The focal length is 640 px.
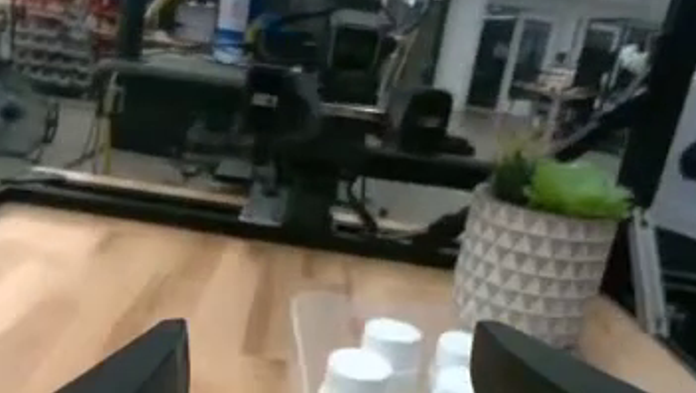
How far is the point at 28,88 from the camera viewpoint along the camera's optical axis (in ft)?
11.96

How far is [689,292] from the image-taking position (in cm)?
98.0

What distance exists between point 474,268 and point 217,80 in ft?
2.09

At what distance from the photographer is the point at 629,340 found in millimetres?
772

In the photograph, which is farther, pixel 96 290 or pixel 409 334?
pixel 96 290

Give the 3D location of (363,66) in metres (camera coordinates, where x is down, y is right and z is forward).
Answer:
(-0.119, 0.012, 0.608)

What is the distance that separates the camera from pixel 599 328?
79.8 centimetres

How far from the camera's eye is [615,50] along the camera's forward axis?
15.151 feet

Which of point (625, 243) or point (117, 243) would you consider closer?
point (117, 243)

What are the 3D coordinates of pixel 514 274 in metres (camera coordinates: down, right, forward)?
(0.082, 0.170, 0.685)

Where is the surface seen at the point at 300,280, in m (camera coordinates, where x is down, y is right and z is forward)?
(0.094, -0.055, 0.712)

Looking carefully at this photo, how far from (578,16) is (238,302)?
4482mm

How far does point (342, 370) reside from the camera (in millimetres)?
360

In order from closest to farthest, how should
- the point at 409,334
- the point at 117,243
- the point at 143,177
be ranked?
the point at 409,334
the point at 117,243
the point at 143,177

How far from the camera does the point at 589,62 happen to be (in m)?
4.63

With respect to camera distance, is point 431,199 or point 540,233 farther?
point 431,199

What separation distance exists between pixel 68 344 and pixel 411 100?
14.92 inches

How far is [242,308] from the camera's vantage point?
23.91 inches

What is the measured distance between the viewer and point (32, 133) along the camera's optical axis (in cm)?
370.0

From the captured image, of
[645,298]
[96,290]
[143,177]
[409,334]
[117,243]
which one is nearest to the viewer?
[409,334]

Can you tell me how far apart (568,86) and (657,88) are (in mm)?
4117

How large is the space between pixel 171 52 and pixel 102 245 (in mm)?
758

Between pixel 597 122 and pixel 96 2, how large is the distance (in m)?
4.22
